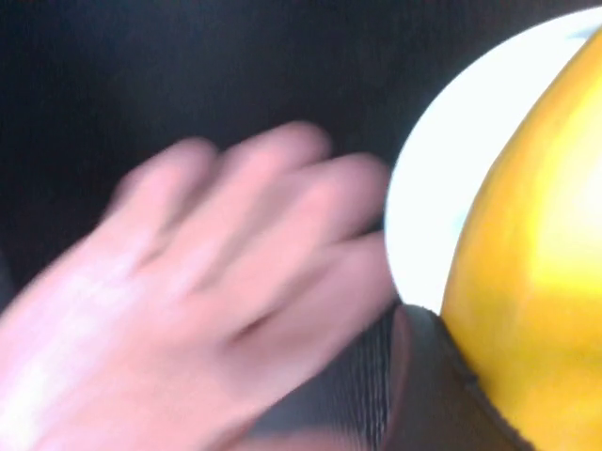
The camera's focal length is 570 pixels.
Prompt: Distance between the surface at (499, 80) and the banana at (536, 281) please
Report lengths in cm. Tell me briefly.
Response: Just about 19.6cm.

Prompt: Find the depth of the banana at (536, 281). Report lengths in cm. Answer in a sentence.
Response: The depth is 8.7cm.

Prompt: What's the depth to the surface at (247, 94) in cm? Tell me briefly.
Response: 30.4cm or so.

Prompt: Tell me the distance from the viewpoint to the surface at (401, 180). Report lengths in cm. Tell me briefly.
Response: Maybe 29.0cm.

Prompt: How far from the camera would you say the surface at (521, 71) is in cm? Tell me briefly.
Response: 25.6cm or so.

Prompt: whether the surface at (423, 417) is farther from the viewer than the surface at (426, 81)
Return a boolean.
Response: False

Prompt: Tell me how far into the scene the surface at (363, 87) sits, measured from the camera. Report lengths in cm. Tell me briefly.
Response: Estimated at 28.8cm.

